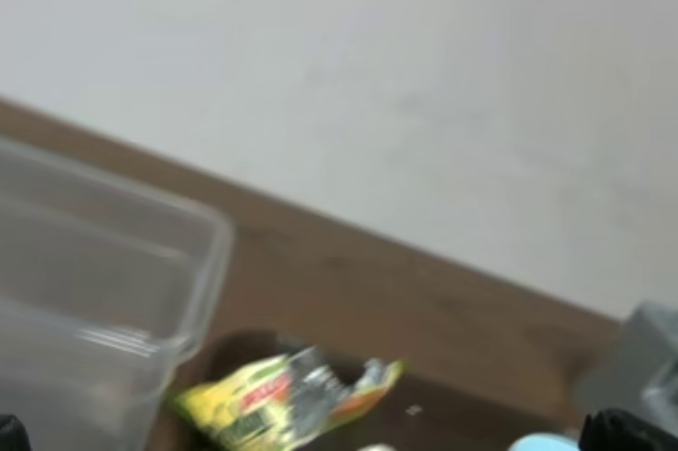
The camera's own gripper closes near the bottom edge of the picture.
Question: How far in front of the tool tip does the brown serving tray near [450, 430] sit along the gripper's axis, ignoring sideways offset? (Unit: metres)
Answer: 0.224 metres ahead.

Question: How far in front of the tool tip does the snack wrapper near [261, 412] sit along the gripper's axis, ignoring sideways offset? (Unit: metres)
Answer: 0.174 metres ahead.

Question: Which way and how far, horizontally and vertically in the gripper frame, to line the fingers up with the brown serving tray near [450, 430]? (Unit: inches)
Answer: It's 3.8 inches to the right and 8.6 inches down in the gripper's frame.

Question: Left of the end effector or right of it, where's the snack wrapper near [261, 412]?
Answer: Left.

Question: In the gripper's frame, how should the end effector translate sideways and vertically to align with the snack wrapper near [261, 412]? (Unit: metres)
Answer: The alignment correction needed for the snack wrapper near [261, 412] in gripper coordinates is 0.025 metres to the left and 0.155 metres down.

